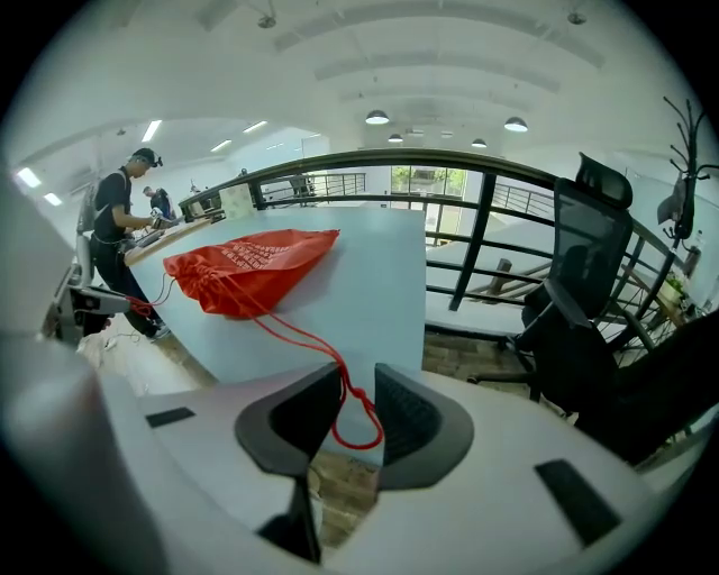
The spot at (446, 332) is how far from the camera? Round it.
99 cm
What's the straight distance from the spot at (482, 197) over to the spot at (226, 175)? Round it.
748 cm
Of the two, the spot at (296, 149) and the spot at (482, 197), which is closest to the camera?
the spot at (482, 197)
Pick the nearer of the spot at (360, 384) and the spot at (226, 175).
the spot at (360, 384)
Please estimate how far the spot at (360, 384) lies from the spot at (428, 348). Round it.
98 cm
Give me the depth of the spot at (311, 316). Round it.
20 cm
